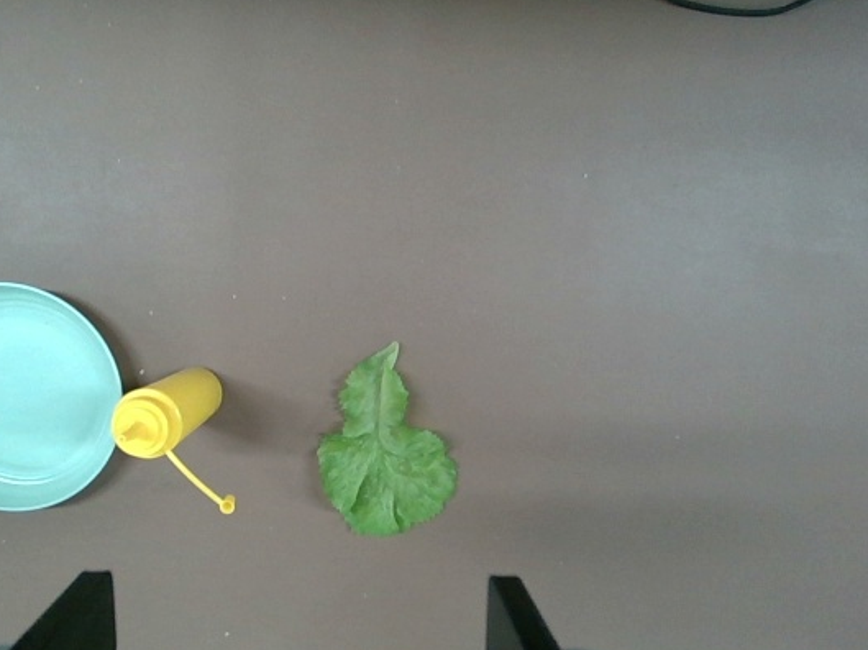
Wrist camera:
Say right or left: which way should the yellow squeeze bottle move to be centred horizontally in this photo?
right
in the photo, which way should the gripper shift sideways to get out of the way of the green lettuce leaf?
left
